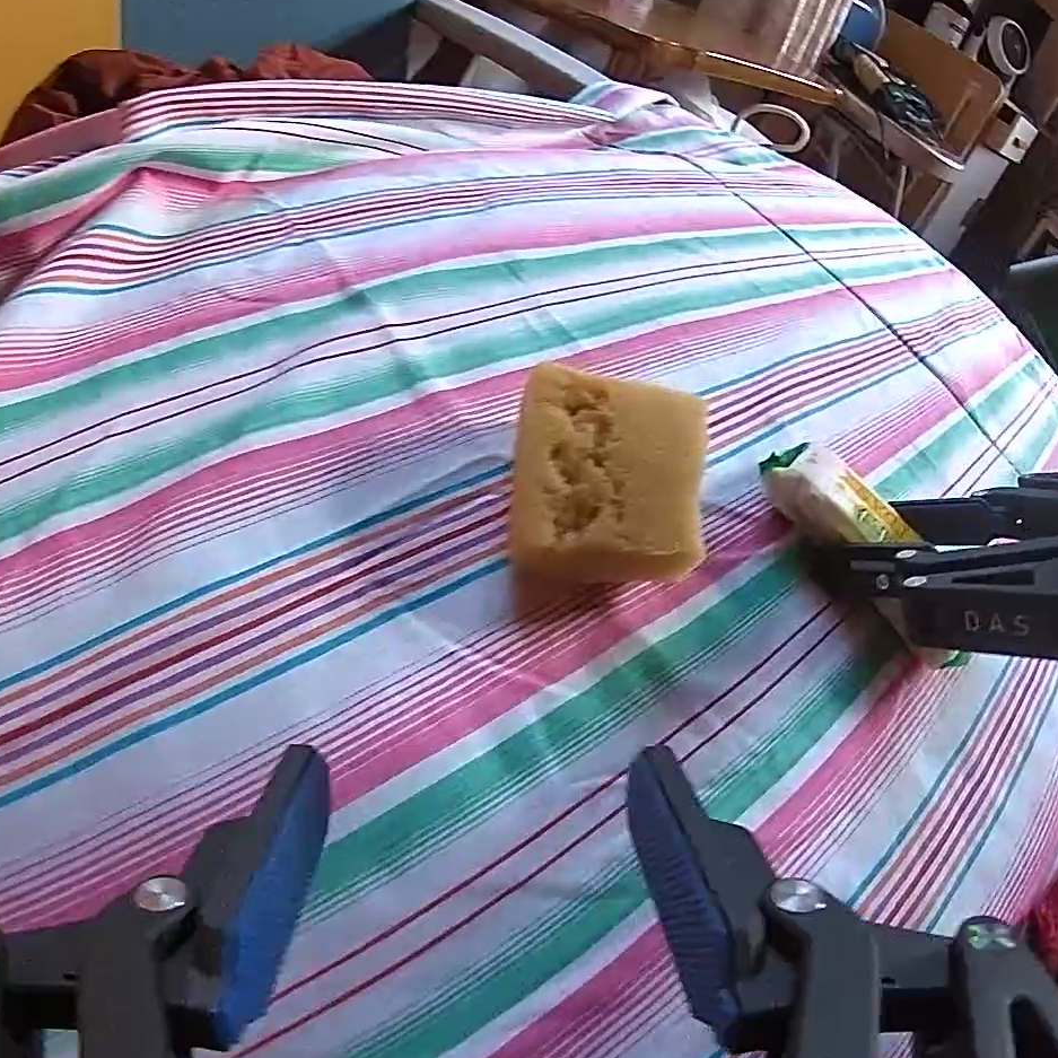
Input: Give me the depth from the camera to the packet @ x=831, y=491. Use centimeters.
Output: 22 centimeters
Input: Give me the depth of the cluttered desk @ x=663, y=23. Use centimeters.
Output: 73 centimeters
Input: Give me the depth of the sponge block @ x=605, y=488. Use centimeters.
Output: 19 centimeters
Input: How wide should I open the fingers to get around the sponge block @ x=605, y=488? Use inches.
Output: 2 inches
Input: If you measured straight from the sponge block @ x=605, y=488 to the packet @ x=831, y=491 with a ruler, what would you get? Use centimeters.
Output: 9 centimeters
